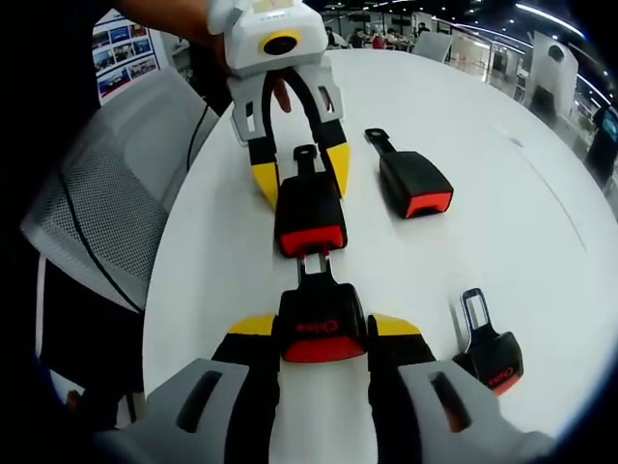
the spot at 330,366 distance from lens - 4.3 inches
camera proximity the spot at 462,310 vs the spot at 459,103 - the spot at 462,310
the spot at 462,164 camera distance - 8.0 inches
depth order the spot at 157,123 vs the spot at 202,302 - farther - the spot at 157,123
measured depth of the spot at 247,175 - 9.2 inches
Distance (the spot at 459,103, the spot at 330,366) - 22.6 inches
